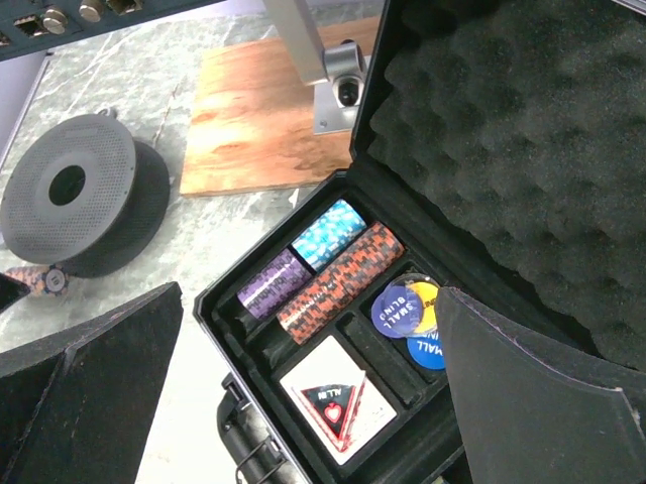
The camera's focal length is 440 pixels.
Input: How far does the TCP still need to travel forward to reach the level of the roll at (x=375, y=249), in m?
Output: 0.173 meters
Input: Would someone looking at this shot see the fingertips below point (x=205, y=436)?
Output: No
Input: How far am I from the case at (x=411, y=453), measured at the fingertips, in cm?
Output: 28.3 centimeters
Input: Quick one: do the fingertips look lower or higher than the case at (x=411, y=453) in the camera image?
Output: Higher
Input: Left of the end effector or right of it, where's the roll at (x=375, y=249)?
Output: Right
